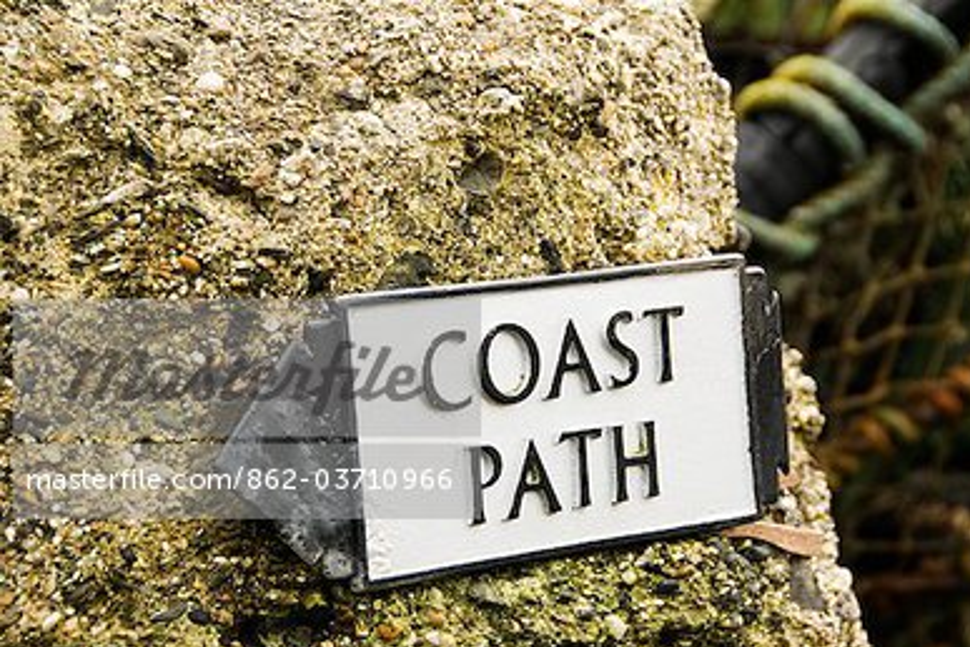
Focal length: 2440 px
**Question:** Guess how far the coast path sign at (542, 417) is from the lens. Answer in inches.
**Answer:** The coast path sign at (542, 417) sits about 46.3 inches away.

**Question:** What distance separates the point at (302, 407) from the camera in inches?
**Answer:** It's roughly 45.0 inches from the lens.

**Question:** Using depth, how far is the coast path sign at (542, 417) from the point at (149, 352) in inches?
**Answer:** It comes to 7.5 inches.

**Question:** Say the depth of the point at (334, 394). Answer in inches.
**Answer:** 44.9 inches.

